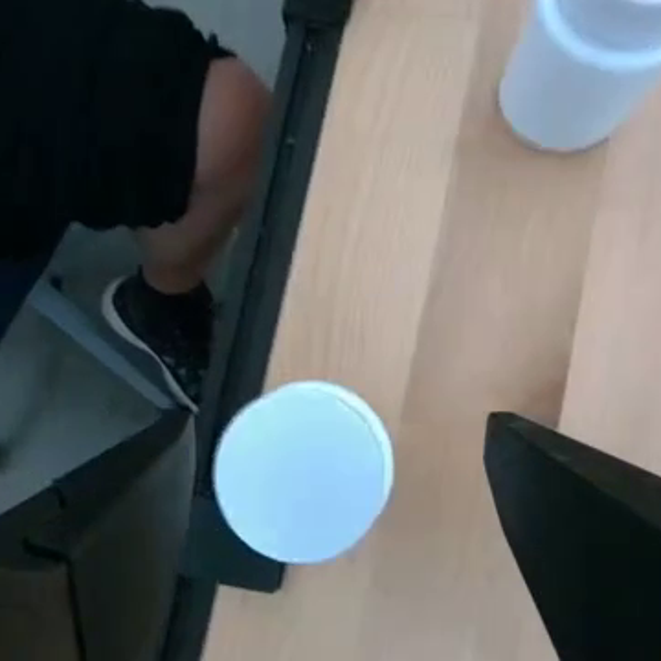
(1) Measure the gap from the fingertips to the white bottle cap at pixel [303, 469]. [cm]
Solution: 1.6 centimetres
